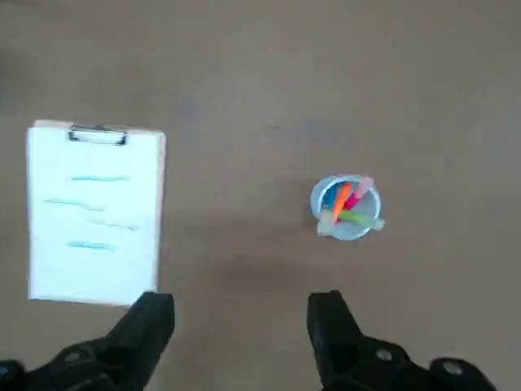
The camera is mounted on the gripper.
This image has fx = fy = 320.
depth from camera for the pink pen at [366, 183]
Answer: Its depth is about 44.1 centimetres.
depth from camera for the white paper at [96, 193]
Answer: Its depth is about 53.3 centimetres.
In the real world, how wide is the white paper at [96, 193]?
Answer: About 22.5 centimetres.
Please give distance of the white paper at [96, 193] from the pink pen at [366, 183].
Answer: It comes to 43.9 centimetres.
